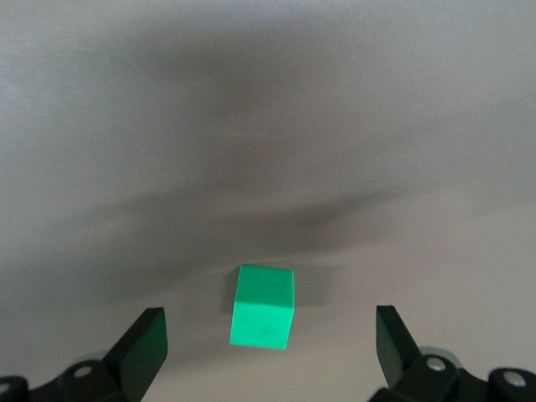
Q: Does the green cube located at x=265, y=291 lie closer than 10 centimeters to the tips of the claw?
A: yes
